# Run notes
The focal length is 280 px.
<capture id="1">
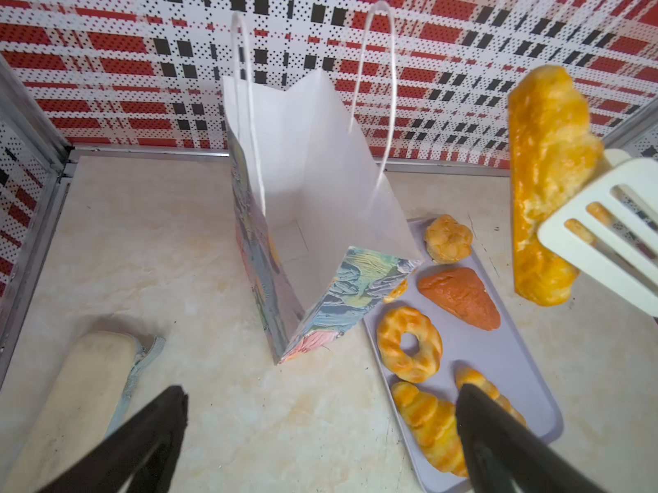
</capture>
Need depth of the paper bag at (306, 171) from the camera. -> 36.7cm.
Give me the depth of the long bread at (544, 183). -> 15.1cm.
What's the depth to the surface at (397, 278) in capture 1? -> 22.9cm.
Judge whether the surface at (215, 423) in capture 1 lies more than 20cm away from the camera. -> Yes.
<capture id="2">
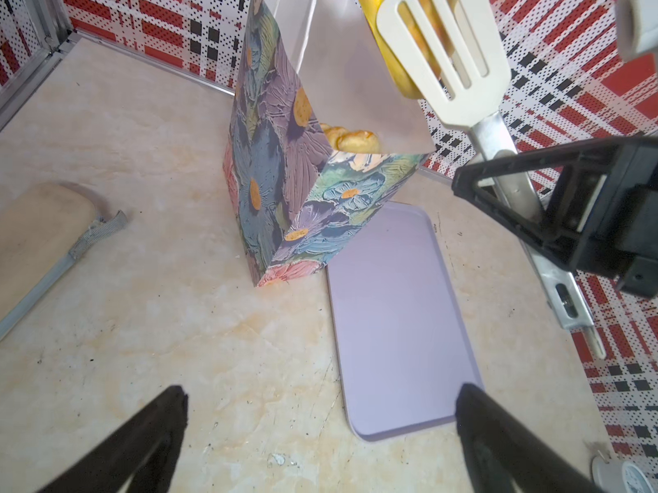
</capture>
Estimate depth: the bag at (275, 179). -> 27.4cm.
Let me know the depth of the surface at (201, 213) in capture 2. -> 41.6cm.
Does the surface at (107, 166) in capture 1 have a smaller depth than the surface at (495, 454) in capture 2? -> No.
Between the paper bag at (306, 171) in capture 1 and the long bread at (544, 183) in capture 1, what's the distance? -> 26.8cm.
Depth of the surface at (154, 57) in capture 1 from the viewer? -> 40.2cm.
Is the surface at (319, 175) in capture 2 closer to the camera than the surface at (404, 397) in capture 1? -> Yes.
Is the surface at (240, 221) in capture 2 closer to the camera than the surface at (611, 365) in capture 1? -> Yes.
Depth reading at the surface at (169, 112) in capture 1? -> 48.4cm.
